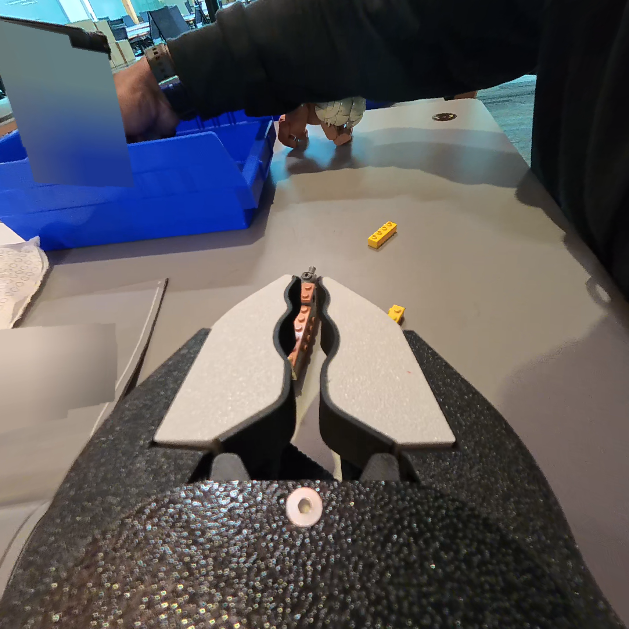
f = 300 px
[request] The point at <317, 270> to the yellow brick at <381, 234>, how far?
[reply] around 2.7 inches
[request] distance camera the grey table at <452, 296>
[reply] around 8.9 inches
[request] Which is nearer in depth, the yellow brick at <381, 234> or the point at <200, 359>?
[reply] the point at <200, 359>
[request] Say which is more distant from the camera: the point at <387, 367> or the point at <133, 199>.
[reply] the point at <133, 199>
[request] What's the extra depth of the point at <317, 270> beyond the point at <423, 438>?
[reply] around 7.9 inches
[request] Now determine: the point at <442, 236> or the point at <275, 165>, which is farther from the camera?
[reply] the point at <275, 165>
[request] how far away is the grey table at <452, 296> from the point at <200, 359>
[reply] around 7.9 inches
